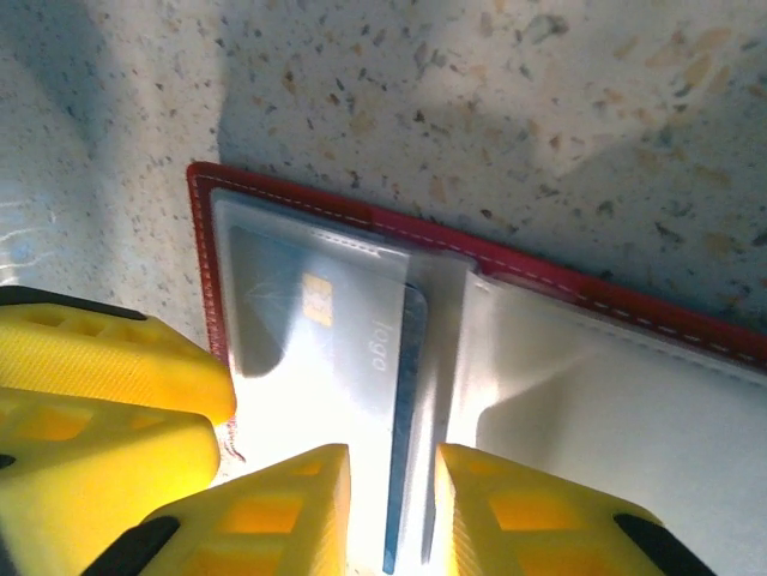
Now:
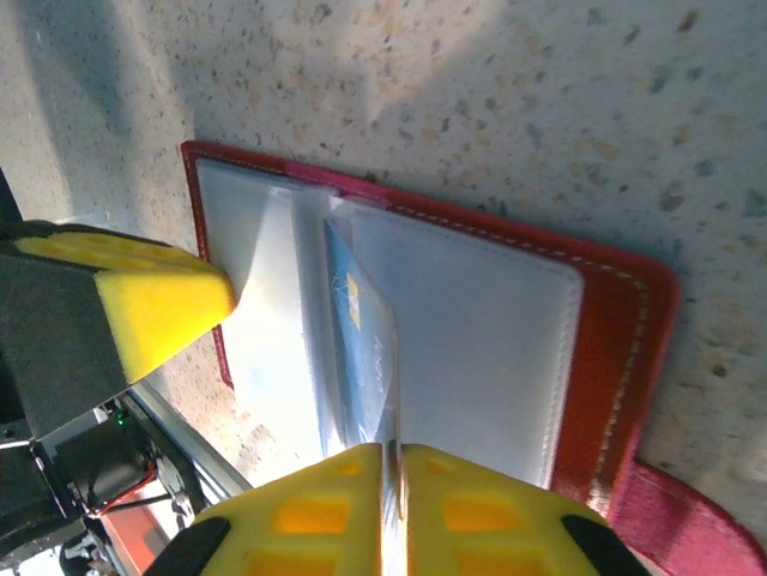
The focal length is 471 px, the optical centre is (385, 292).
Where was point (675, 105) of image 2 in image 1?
out of view
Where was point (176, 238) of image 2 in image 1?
[169, 269]
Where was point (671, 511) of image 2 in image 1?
out of view
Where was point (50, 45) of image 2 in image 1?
out of view
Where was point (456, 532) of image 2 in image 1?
on the gripper
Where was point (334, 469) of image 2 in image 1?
on the gripper
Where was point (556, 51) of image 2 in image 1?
out of view
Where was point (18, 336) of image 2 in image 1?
out of view
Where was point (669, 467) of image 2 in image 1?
out of view
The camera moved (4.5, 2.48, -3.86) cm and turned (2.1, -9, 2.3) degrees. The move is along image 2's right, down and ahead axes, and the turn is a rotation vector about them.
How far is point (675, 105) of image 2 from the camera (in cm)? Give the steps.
Match in image 1: out of view, so can't triangulate
Estimated depth ≈ 6.3 cm
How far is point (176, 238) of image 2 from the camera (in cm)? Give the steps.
Match in image 1: (169, 269)
Lens distortion: small
Corrected for the turn = (169, 269) rotated by (-2.1, 9, -2.3) degrees = (253, 294)
Shift in x = 253 − 176 = 77 px
Pixels from centre = 253 − 385 = -132 px
Depth = (focal length × move right − pixels from centre × move ahead) / shift = (471 × 4.5 − (-132) × (-3.86)) / 77 = (2119.5 − 509.52) / 77 = 1609.98 / 77 = 20.9 cm
